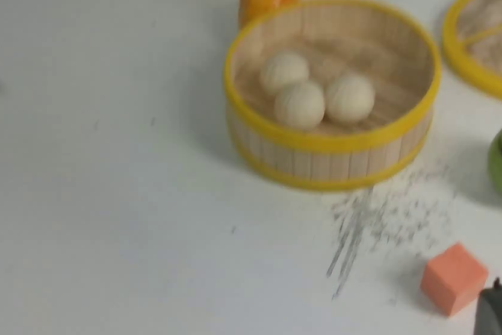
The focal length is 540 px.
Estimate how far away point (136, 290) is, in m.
0.479
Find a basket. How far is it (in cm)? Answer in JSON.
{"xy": [351, 34], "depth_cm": 64.4}
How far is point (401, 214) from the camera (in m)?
0.520
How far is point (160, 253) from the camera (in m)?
0.502
